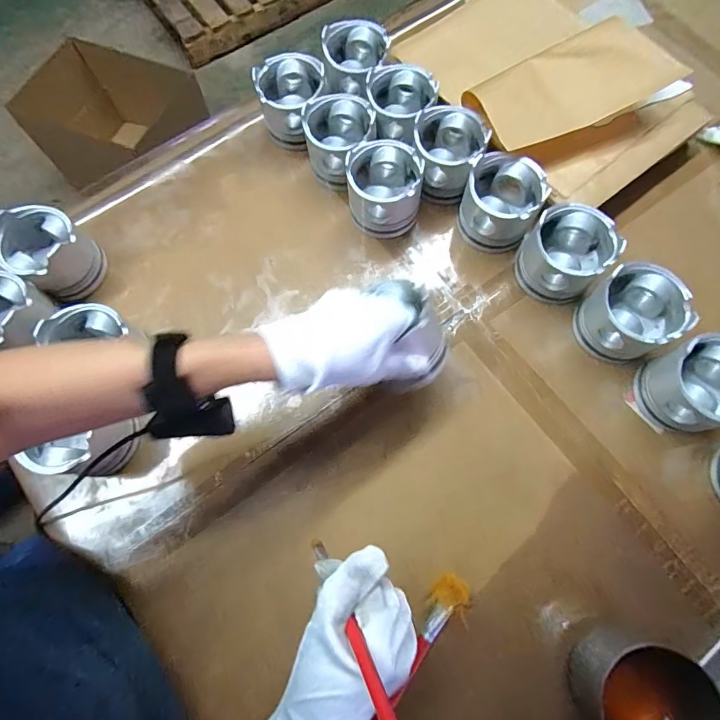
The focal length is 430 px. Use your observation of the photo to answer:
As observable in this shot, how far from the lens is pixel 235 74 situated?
1.711 metres

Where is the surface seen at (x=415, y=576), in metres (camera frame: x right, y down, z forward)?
(0.058, 0.229, 0.456)

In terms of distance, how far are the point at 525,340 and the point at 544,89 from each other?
320mm

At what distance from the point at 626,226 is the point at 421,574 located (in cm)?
51.6

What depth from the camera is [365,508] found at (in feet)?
1.581

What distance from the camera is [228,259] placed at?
0.582 meters

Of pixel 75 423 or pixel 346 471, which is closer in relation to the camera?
pixel 75 423

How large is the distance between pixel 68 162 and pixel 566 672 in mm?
1755

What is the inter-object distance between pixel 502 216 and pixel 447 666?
0.498 metres

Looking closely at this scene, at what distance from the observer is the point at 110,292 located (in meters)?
0.579

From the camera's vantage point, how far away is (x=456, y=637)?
0.461 meters

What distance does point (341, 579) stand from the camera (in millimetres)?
298

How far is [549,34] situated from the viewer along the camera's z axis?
65.2 centimetres

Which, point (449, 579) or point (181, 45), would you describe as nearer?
point (449, 579)

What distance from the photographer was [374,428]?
0.506 meters

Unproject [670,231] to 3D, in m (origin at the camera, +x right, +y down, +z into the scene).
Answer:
(0.431, -0.178, 0.599)

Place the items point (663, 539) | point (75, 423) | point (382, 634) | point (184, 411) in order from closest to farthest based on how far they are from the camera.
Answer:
point (382, 634), point (75, 423), point (184, 411), point (663, 539)

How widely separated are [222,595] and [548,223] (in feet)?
1.851

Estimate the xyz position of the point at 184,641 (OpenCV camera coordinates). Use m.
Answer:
(-0.180, 0.289, 0.442)

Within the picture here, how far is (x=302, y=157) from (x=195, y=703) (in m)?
0.666

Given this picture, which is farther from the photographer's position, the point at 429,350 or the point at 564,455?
the point at 564,455

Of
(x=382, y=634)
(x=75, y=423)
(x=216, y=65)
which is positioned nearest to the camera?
(x=382, y=634)

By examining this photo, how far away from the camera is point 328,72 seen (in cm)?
57.8
